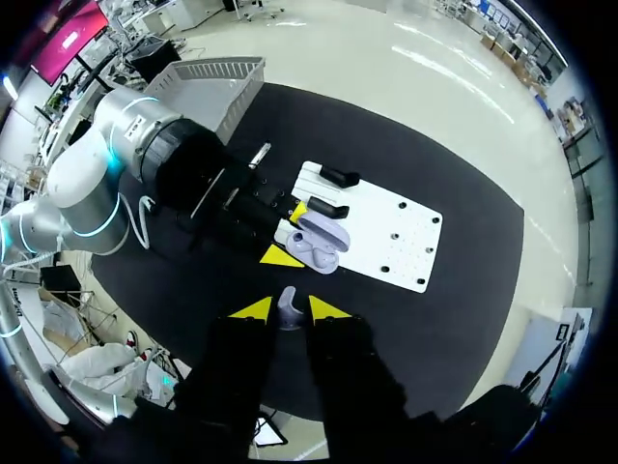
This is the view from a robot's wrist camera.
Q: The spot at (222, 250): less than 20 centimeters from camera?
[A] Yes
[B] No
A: [B]
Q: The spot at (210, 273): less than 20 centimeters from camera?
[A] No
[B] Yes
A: [A]
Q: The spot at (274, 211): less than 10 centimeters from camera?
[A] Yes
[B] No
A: [B]
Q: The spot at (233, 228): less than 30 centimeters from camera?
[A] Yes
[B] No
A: [A]
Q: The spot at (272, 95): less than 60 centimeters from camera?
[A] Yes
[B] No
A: [A]
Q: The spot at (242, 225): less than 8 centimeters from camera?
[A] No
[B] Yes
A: [A]
